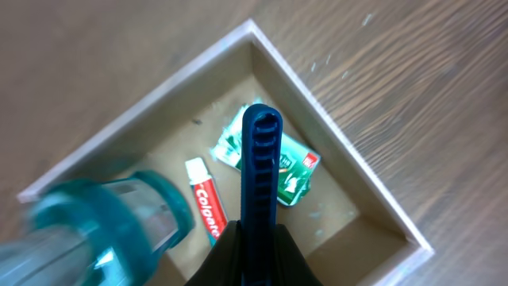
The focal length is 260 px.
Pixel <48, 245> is 0.159 m above the work surface.
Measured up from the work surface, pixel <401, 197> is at 0.000 m.
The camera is 0.268 m above the work surface.
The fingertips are 0.171 m off the work surface.
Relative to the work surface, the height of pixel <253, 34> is 0.102 m.
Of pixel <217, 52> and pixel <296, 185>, pixel <217, 52> is higher.
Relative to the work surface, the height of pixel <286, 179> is 0.032 m.
